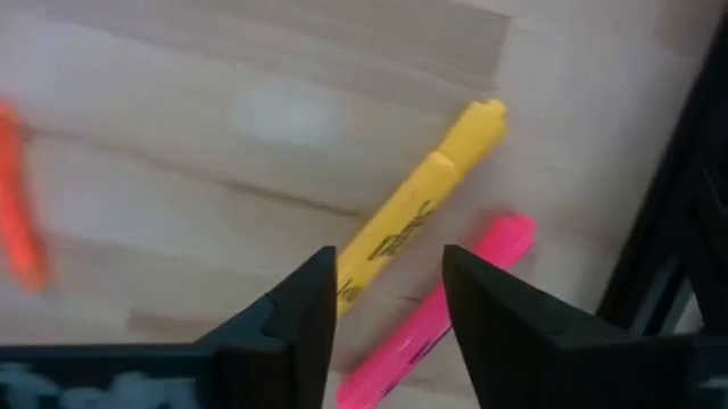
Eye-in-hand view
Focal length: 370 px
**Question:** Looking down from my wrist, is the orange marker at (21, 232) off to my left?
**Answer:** yes

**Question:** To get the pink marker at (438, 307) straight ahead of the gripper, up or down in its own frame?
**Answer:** down

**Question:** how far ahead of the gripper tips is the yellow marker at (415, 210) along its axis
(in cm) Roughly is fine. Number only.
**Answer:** 4

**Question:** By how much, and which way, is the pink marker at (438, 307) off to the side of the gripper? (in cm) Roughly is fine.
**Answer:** 2 right

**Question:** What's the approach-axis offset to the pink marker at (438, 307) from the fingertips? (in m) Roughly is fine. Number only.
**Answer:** 0.04

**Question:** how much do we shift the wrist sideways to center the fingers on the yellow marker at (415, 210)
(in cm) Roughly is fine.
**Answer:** 1 right

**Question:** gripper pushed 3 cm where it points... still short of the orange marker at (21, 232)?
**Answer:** yes

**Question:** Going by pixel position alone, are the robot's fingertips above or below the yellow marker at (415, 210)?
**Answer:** below

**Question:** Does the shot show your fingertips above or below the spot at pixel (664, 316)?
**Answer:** above

